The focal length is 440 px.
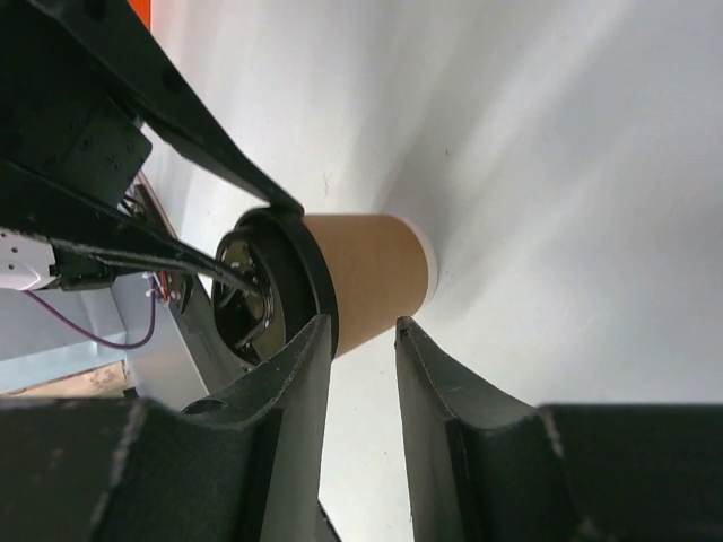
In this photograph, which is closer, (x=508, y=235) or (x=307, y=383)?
(x=307, y=383)

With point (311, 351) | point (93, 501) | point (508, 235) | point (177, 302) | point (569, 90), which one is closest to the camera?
point (93, 501)

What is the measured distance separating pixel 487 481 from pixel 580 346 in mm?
176

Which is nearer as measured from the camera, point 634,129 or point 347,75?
point 634,129

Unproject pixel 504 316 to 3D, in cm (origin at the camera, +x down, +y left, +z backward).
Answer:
(2.2, -7.2, -23.0)

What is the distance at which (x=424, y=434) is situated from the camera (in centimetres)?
7.5

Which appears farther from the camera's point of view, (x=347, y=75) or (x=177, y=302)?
(x=177, y=302)

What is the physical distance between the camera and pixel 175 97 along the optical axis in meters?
0.16

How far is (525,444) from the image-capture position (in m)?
0.04

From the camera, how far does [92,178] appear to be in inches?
7.38

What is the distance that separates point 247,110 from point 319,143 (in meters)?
0.11

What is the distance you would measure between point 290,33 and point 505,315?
25.1 centimetres

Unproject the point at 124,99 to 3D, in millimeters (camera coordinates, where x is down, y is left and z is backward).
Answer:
(-69, 95, -172)

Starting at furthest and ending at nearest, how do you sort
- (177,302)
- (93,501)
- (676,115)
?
(177,302), (676,115), (93,501)

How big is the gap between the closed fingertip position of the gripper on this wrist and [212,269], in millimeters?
81

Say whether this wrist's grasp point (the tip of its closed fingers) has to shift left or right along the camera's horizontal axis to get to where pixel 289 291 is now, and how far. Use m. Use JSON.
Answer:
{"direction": "left", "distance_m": 0.031}

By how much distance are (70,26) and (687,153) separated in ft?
0.68

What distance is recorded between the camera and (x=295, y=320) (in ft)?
0.61

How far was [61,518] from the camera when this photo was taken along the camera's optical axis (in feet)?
0.10

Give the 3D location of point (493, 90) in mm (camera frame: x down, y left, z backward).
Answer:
(-88, -61, -212)

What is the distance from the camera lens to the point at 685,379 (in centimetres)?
17.3

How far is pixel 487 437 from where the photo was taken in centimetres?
4.3

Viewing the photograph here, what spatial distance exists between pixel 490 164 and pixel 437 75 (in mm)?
58

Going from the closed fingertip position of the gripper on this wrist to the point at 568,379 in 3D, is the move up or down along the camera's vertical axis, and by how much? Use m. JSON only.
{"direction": "down", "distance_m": 0.034}

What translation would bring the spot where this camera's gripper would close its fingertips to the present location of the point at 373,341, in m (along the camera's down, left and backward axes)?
(0.031, -0.006, -0.165)

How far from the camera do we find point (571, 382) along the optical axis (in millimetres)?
209

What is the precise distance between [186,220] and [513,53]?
1.454 feet
